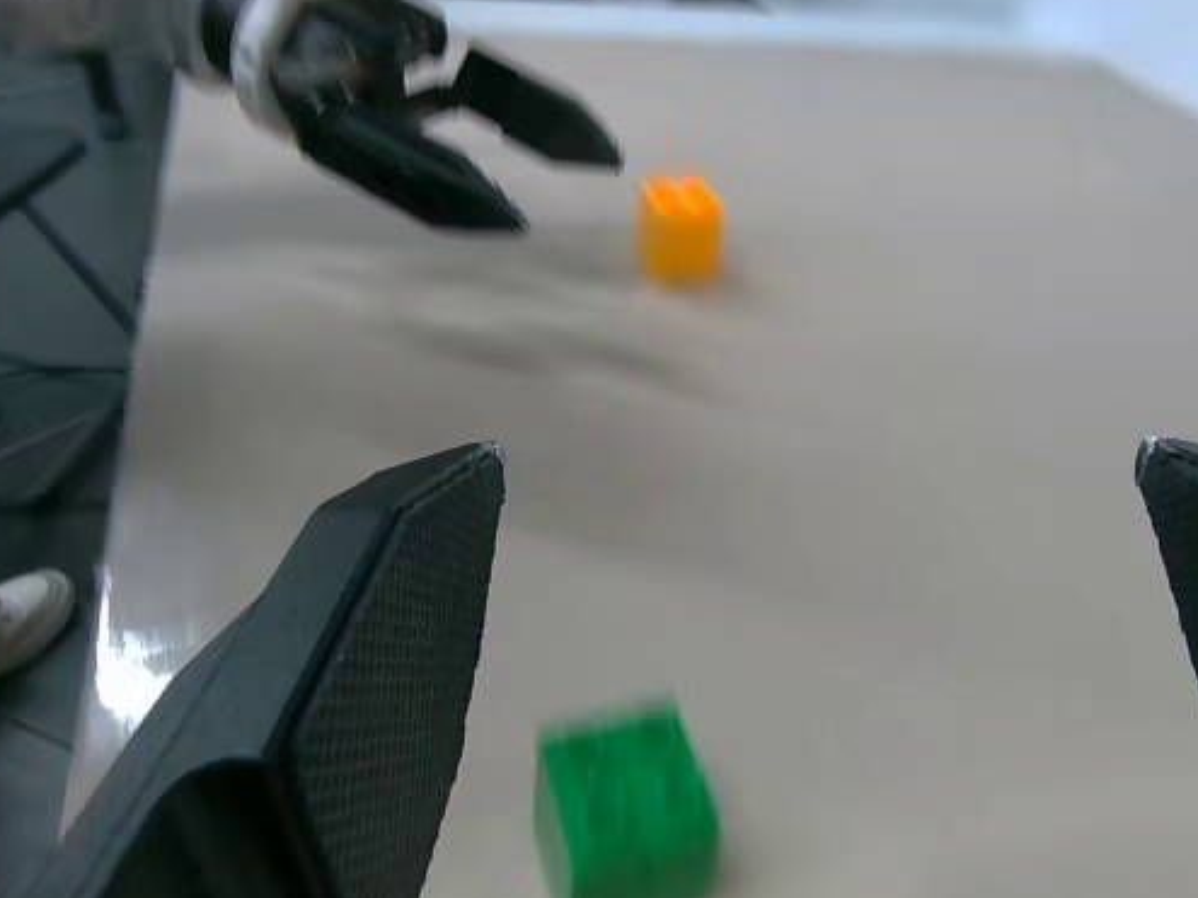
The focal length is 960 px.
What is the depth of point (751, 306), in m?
0.421
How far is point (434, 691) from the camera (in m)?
0.078
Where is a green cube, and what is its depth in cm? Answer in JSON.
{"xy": [623, 821], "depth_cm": 18.5}
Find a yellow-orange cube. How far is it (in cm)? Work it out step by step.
Position in the image: (676, 228)
Edge pixels: (680, 177), (680, 286)
Apparent span = 286 - 177 = 109 px
Real span ≈ 4.8 cm
Depth = focal length · real span / apparent span = 960 · 4.8 / 109 = 42.3 cm
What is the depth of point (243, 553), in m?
0.274
